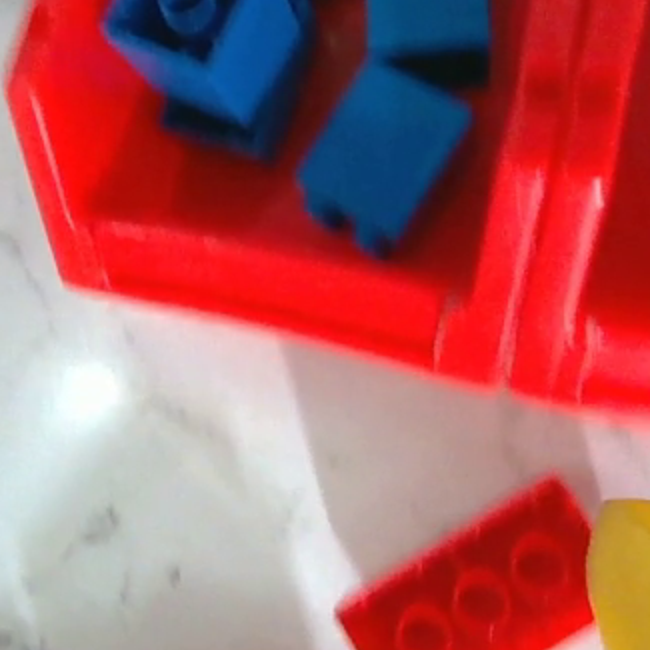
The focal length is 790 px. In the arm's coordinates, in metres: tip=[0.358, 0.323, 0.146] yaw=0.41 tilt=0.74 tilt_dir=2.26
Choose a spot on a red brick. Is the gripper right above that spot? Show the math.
Red brick: at (473, 601)
Where the gripper would land: (406, 494)
Gap right in the image: about 0.017 m
Gap up in the image: about -0.023 m
Image right, in the arm's axes = (cos(yaw), sin(yaw)) = (cos(0.41), sin(0.41)) = (0.917, 0.399)
Image up, in the arm's axes = (-sin(yaw), cos(yaw)) = (-0.399, 0.917)
Move = gap right * image right + gap up * image up = 0.017 * (0.917, 0.399) + (-0.023) * (-0.399, 0.917) = (0.025, -0.014) m
New position = tip + move = (0.358, 0.323) + (0.025, -0.014) = (0.383, 0.309) m
Length of the move = sqrt(0.025^2 + (-0.014)^2) = 0.029 m
Lined up (within 0.02 m)? 0.029 >= 0.02, so no
